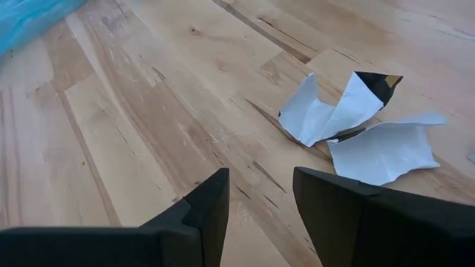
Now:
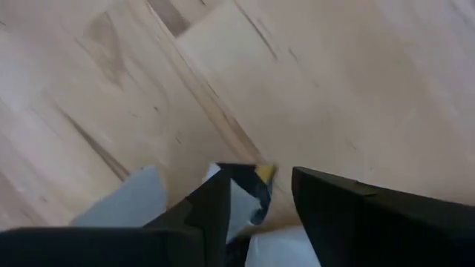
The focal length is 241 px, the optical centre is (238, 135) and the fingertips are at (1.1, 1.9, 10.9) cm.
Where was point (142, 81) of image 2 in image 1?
[289, 81]
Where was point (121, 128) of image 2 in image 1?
[278, 103]
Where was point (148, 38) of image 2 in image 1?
[291, 66]
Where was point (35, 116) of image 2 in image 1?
[232, 102]
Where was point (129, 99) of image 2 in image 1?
[282, 89]
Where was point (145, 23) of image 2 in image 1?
[289, 61]
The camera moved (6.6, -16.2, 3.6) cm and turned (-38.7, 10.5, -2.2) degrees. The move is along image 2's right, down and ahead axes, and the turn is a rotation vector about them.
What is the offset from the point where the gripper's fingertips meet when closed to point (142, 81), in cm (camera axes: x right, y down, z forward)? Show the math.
Same point in image 1: (289, 81)
Lens distortion: small
Corrected for the turn = (289, 81) rotated by (38.7, -10.5, 2.2) degrees = (265, -157)
Parallax in y = -157 - 81 = -238 px
Pixels from centre = -157 - 135 = -292 px
Depth = (focal length · move down - pixels from centre · move ahead) / parallax = (241 · (-16.2) - (-292) · 3.6) / (-238) = (-3904.2 - (-1051.2)) / (-238) = -2853 / (-238) = 12.0 cm
Right of the camera = (x - centre x) · depth / focal length = (142 - 238) · 12.0 / 241 = -4.8 cm
Down from the camera = (y - centre y) · depth / focal length = (81 - 135) · 12.0 / 241 = -2.7 cm
From the fingertips = (right, down, depth) - fingertips = (-4.8, -2.7, 12.0) - (1.1, 1.9, 10.9) = (-5.9, -4.6, 1.1) cm
If I closed now, would that point be between the fingertips? no
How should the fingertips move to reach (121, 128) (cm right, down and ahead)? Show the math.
Same point in image 1: (278, 103)
Lens distortion: small
Corrected for the turn = (278, 103) rotated by (38.7, -10.5, 2.2) degrees = (245, -113)
Parallax in y = -113 - 128 = -241 px
Pixels from centre = -113 - 135 = -248 px
Depth = (focal length · move down - pixels from centre · move ahead) / parallax = (241 · (-16.2) - (-248) · 3.6) / (-241) = (-3904.2 - (-892.8)) / (-241) = -3011.4 / (-241) = 12.5 cm
Right of the camera = (x - centre x) · depth / focal length = (121 - 238) · 12.5 / 241 = -6.1 cm
Down from the camera = (y - centre y) · depth / focal length = (128 - 135) · 12.5 / 241 = -0.4 cm
From the fingertips = (right, down, depth) - fingertips = (-6.1, -0.4, 12.5) - (1.1, 1.9, 10.9) = (-7.2, -2.3, 1.6) cm
If I closed now, would that point be between the fingertips? no
